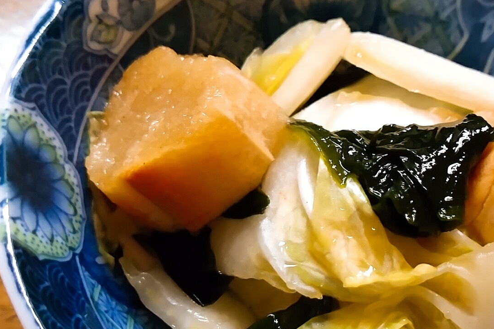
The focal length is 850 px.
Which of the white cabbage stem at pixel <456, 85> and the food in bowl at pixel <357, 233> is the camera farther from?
The white cabbage stem, by depth.
